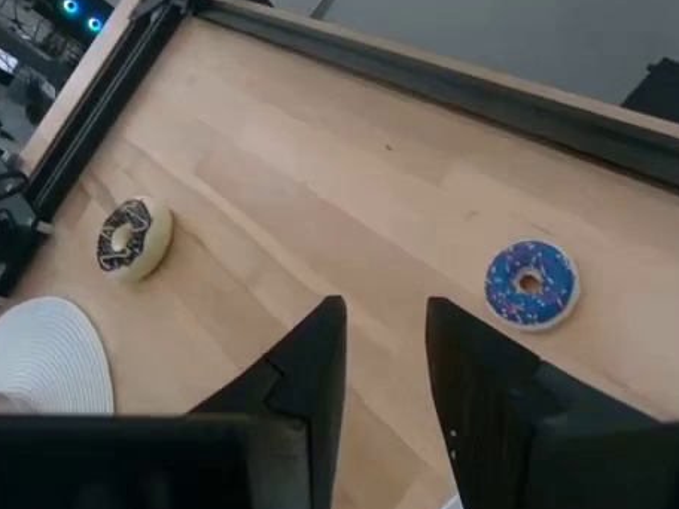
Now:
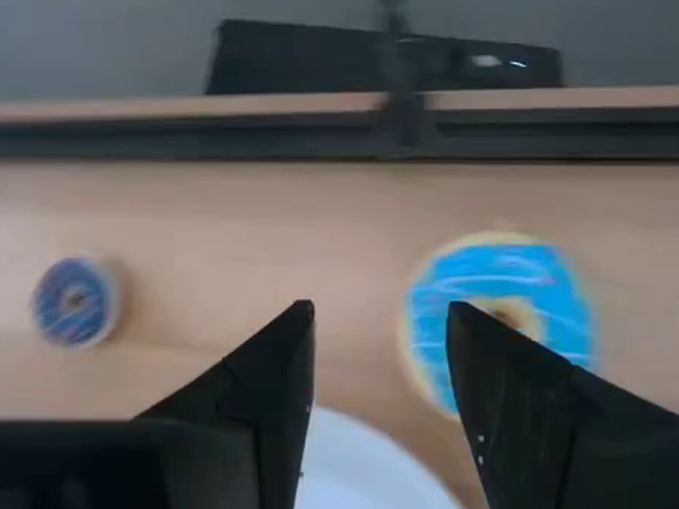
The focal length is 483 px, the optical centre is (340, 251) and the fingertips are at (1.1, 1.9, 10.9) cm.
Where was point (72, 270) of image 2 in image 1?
[538, 254]
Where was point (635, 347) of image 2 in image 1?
out of view
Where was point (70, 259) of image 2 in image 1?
[540, 244]
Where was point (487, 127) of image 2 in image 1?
out of view
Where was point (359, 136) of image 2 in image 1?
out of view
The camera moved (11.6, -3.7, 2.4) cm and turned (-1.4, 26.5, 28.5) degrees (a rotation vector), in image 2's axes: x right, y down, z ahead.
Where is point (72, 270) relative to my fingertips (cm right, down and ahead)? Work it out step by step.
Match in image 1: (538, 254)
Lens distortion: small
With the camera's turn undone = (538, 254) rotated by (1.4, -26.5, -28.5) degrees = (290, 207)
Disparity in x = 290 - 72 = 218 px
Pixels from centre = 290 - 340 = -50 px
Depth = (focal length * move right - pixels from centre * move ahead) / disparity = (483 * 11.6 - (-50) * 2.4) / 218 = (5602.8 - (-120)) / 218 = 5722.8 / 218 = 26.3 cm
Right of the camera: about -14.8 cm
Down from the camera: about 1.0 cm
Offset = (right, down, depth) - fingertips = (-14.8, 1.0, 26.3) - (1.1, 1.9, 10.9) = (-15.9, -0.9, 15.4) cm
Between the fingers? no
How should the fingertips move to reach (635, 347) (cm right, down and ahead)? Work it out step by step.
Match in image 1: out of view, so can't triangulate
Depth by eye: about 20.4 cm
Right of the camera = (x - centre x) * depth / focal length = (635 - 340) * 20.4 / 483 = 12.5 cm
Down from the camera = (y - centre y) * depth / focal length = (347 - 251) * 20.4 / 483 = 4.1 cm
Offset = (right, down, depth) - fingertips = (12.5, 4.1, 20.4) - (1.1, 1.9, 10.9) = (11.4, 2.2, 9.5) cm
Between the fingers? no
